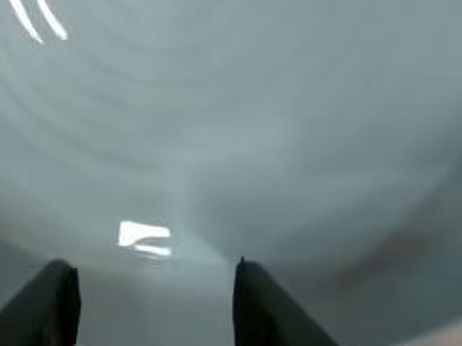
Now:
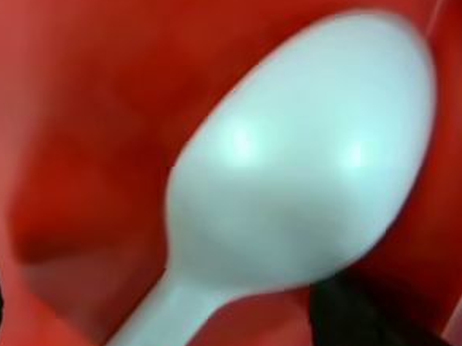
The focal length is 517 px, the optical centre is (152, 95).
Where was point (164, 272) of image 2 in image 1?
out of view
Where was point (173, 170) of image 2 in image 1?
out of view
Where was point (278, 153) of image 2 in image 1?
out of view
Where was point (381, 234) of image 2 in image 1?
out of view
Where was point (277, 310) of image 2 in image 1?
out of view
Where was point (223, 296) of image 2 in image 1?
out of view
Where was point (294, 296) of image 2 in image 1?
out of view
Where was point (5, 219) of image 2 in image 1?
out of view
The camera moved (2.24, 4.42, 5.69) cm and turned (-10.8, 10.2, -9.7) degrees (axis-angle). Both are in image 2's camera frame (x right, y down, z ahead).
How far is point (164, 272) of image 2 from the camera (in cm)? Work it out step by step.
Same point in image 1: out of view, so can't triangulate
Depth by eye ~ 10.0 cm
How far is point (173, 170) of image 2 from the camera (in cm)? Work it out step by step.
Same point in image 1: out of view, so can't triangulate
Depth by eye ~ 8.7 cm
